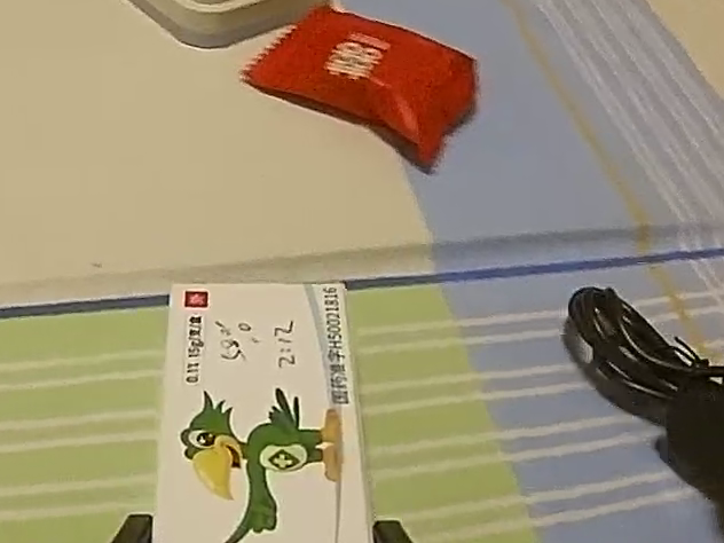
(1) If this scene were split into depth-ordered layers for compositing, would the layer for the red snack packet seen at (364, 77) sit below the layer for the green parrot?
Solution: Yes
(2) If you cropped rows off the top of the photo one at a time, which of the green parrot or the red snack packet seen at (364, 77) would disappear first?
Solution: The red snack packet
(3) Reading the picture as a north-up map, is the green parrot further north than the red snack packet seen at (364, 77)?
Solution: No
